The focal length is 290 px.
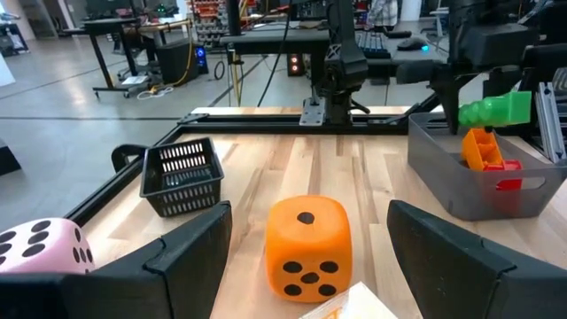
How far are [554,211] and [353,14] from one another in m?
0.444

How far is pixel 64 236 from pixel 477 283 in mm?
348

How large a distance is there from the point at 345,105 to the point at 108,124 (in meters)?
3.352

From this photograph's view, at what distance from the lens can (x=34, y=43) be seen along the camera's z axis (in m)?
5.942

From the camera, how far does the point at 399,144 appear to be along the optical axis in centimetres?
56.6

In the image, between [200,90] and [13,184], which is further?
[200,90]

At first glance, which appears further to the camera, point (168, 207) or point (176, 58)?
point (176, 58)

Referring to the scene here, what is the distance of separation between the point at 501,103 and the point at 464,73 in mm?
60

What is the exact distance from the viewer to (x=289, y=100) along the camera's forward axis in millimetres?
3345

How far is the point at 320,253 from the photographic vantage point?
25.3cm

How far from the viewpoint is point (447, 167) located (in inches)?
14.86

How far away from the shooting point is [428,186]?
0.438 metres

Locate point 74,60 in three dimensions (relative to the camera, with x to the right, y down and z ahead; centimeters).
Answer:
(-407.4, -195.4, 546.8)

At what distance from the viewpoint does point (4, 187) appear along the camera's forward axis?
7.157ft

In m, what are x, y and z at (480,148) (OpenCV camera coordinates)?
(0.299, -0.021, 0.438)

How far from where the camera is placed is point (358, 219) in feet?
1.281

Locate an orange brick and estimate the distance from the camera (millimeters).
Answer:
(483, 147), 437 millimeters

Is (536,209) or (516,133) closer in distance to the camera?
(536,209)
